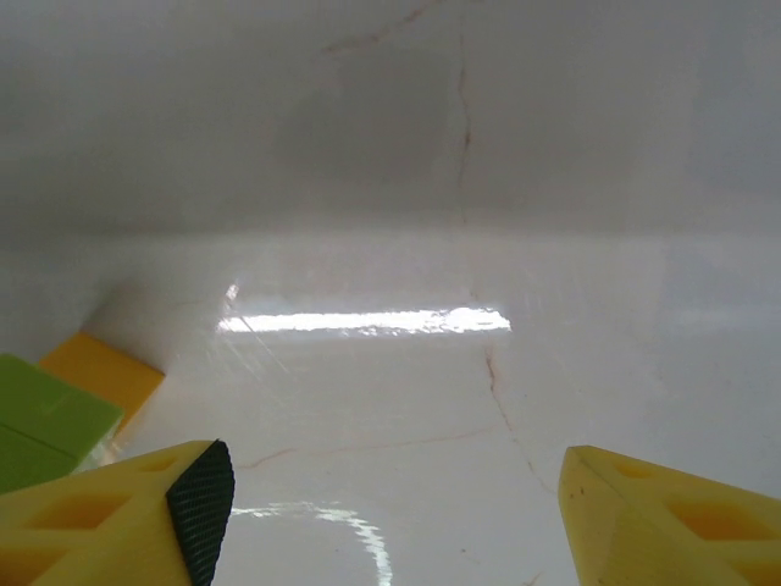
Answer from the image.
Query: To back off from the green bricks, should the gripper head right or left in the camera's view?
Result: right
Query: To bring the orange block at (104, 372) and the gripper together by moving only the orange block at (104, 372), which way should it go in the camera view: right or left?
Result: right
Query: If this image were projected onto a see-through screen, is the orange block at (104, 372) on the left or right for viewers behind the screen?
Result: right
